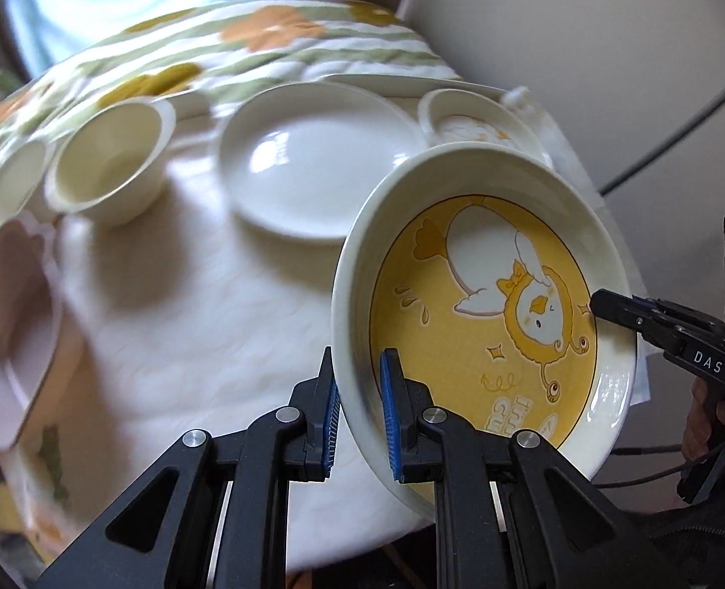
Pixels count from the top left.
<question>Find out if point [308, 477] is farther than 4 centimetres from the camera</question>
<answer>Yes</answer>
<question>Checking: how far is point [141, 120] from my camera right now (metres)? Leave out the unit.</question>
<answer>0.213</answer>
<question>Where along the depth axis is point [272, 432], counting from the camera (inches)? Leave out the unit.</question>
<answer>2.6</answer>
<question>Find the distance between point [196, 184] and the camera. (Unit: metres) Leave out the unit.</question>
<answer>0.241</answer>
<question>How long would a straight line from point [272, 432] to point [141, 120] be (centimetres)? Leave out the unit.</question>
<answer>32.2</answer>
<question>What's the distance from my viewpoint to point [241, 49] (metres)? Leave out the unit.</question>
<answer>0.563</answer>
